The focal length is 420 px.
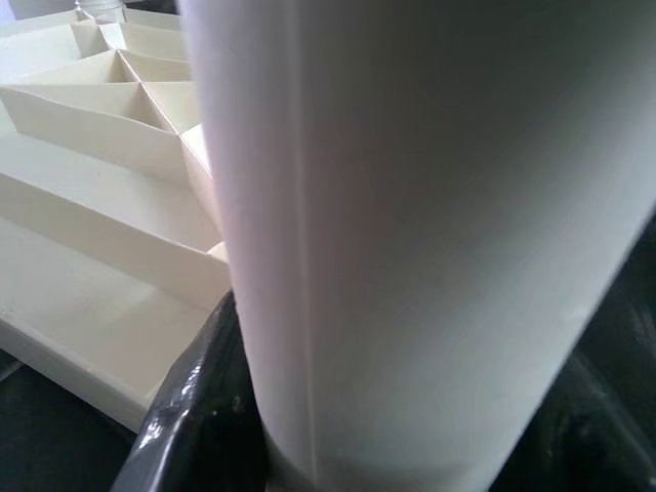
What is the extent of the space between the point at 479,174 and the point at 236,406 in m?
0.044

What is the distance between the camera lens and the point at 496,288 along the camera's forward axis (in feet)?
0.164

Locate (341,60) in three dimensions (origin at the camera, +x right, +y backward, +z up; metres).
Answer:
(0.001, -0.040, 0.017)

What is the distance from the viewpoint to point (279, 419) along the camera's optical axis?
0.190 feet

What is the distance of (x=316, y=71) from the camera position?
0.135 feet

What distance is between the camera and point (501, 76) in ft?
0.125

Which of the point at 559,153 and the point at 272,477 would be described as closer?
the point at 559,153

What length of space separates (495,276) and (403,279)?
1.1cm

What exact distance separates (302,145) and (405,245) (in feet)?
0.053

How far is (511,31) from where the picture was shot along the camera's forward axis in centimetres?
3.6

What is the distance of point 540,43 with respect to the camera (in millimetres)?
37

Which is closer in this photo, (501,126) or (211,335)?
(501,126)

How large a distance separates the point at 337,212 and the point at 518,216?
0.020 m

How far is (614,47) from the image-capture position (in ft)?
0.123

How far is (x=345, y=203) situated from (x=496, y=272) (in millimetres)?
20

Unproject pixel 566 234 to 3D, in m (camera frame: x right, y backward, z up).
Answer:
(0.028, -0.048, 0.001)

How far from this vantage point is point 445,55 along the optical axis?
0.124ft

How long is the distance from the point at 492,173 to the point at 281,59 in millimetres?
25

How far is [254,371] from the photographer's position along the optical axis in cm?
5.9

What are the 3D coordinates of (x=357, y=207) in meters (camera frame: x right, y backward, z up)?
(0.003, -0.046, 0.004)
